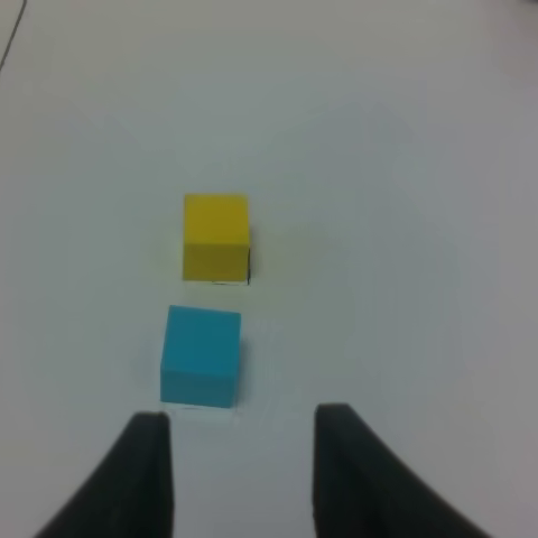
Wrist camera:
Estimate the distance between the camera and the loose yellow cube at pixel (214,235).
(A) 27 in
(B) 16 in

B

i wonder if the loose yellow cube at pixel (214,235) is wider than 0.7 in
(A) Yes
(B) No

A

